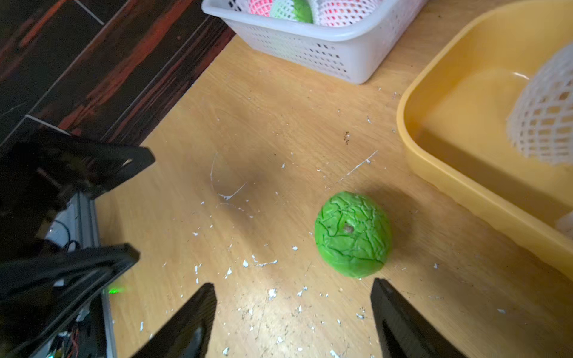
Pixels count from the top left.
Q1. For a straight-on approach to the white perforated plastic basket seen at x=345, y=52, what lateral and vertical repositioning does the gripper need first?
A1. Right 0.059 metres, then up 0.104 metres

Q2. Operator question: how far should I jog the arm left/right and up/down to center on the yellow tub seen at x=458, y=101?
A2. Right 0.180 metres, then up 0.060 metres

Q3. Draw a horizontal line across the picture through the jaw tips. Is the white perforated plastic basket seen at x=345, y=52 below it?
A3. No

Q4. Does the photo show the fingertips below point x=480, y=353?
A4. No

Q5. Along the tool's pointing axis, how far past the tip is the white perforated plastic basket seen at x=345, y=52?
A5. About 0.194 metres

